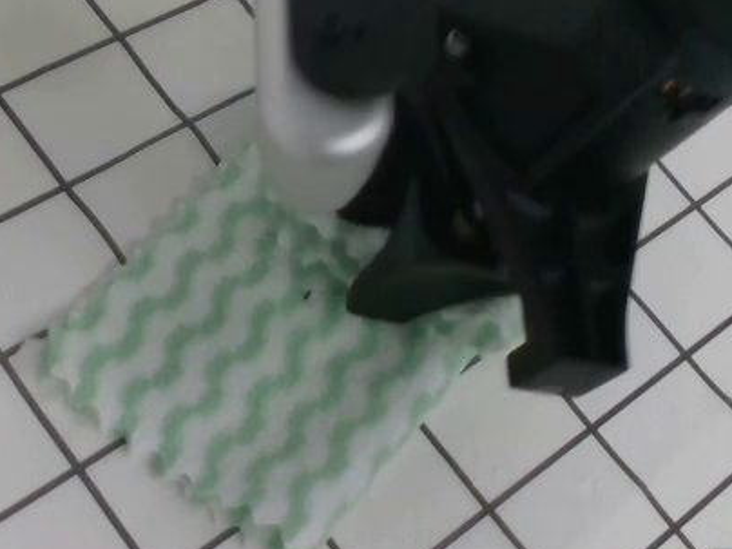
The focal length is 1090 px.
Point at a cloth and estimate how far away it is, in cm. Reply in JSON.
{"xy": [221, 356], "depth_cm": 33.0}
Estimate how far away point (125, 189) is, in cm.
35.1
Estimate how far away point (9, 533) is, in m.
0.30
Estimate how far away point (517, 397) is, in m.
0.35
